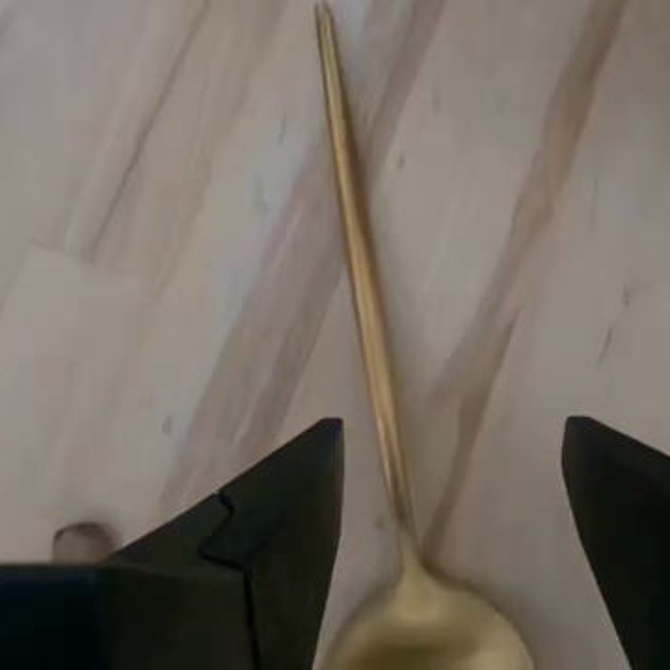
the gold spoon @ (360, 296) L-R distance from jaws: 2 centimetres left
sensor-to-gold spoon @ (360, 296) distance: 16 centimetres
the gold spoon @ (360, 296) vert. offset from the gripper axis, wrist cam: 1 centimetre up
